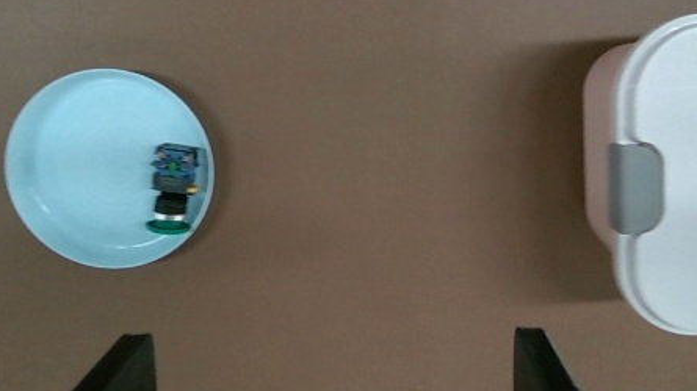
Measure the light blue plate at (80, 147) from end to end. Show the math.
Real span ~ 18.5 cm
Endpoints: (5, 168), (213, 168)
Span in the image = 213 - 5 = 208 px
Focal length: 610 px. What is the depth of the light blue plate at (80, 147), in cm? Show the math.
Distance from the camera = focal length * real span / span in the image = 610 * 18.5 / 208 = 54.3 cm
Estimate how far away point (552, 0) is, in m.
0.559
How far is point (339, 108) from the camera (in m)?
0.564
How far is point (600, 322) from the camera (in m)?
0.598
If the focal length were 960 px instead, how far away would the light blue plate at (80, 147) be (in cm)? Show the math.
Distance from the camera = focal length * real span / span in the image = 960 * 18.5 / 208 = 85.4 cm
